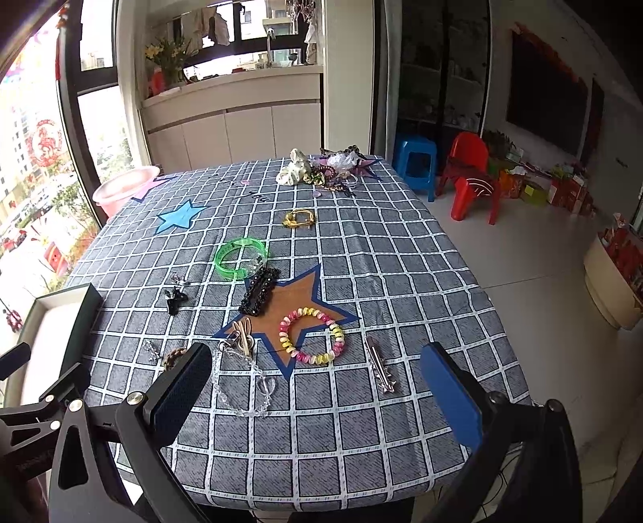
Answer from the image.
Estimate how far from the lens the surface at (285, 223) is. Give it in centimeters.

41.0cm

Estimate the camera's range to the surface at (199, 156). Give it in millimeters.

1349mm

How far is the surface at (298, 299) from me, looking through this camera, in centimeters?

29.9cm

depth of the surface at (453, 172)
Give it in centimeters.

137.9cm

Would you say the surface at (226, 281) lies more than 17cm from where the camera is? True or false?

true

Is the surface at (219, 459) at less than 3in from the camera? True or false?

false

